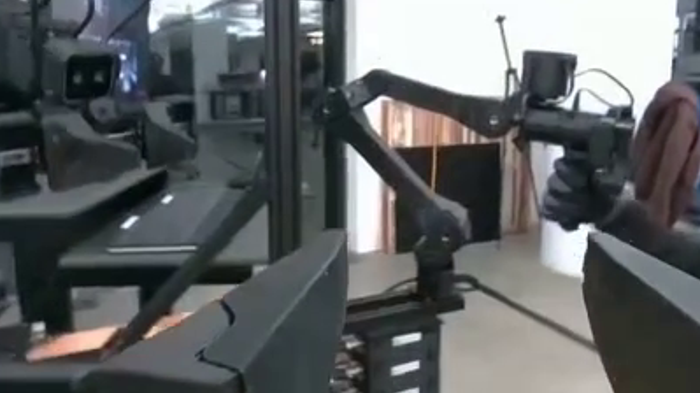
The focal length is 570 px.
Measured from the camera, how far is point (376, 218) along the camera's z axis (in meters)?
3.665

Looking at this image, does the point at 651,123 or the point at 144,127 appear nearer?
the point at 144,127

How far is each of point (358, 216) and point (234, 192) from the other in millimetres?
2358

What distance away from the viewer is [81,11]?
93.6cm

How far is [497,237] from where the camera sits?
3973 millimetres

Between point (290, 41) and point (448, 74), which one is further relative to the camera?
point (448, 74)

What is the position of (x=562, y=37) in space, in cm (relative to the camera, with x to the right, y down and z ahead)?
(143.5, -107.3, 364.8)

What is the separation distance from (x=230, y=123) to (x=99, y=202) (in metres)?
2.634

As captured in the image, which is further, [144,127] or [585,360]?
[585,360]

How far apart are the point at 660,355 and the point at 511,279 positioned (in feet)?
11.373

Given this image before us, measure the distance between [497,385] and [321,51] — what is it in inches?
89.01

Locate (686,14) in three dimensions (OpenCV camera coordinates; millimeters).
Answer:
(2487, -1338, 3861)

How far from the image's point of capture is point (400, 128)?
3552 mm

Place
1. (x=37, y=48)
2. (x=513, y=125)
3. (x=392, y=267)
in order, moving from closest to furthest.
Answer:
1. (x=37, y=48)
2. (x=513, y=125)
3. (x=392, y=267)

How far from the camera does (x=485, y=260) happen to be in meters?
3.709

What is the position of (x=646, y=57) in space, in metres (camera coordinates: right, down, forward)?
(2.079, -0.975, 3.723)

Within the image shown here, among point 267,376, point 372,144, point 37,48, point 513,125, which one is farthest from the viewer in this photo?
point 372,144

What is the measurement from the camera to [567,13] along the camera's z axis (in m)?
3.620

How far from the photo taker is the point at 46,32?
513 mm

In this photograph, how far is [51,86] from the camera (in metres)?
0.503

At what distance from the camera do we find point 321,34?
357.6cm

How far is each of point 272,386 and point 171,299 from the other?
2.213ft

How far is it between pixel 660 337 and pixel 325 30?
3665mm
